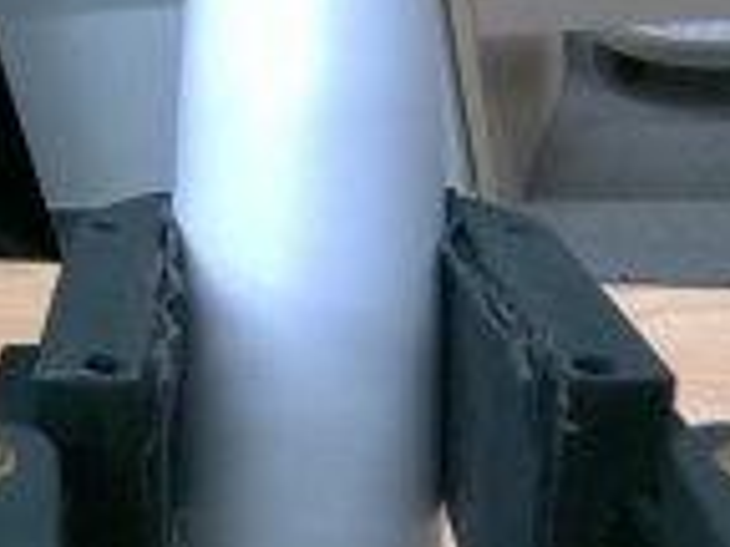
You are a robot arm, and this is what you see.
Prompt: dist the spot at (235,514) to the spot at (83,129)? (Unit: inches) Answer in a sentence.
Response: My estimate is 59 inches.

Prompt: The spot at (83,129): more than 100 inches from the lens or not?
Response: No.

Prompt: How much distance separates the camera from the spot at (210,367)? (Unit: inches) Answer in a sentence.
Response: It's roughly 4 inches from the lens.

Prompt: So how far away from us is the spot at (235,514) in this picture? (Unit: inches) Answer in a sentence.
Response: That's 4 inches.

